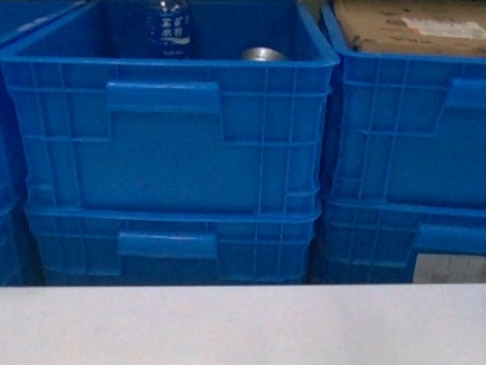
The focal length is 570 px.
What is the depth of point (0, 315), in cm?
53.4
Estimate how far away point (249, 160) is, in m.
0.559
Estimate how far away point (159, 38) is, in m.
0.809
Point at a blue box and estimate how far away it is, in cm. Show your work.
Position in the image: (211, 133)
Edges: (15, 104), (324, 106)
Size in the image = √((324 − 15)² + (106 − 104)²) = 309 px
Real size ≈ 29.2 cm
Distance = focal length × real size ÷ size in the image = 570 × 29.2 ÷ 309 = 53.9 cm
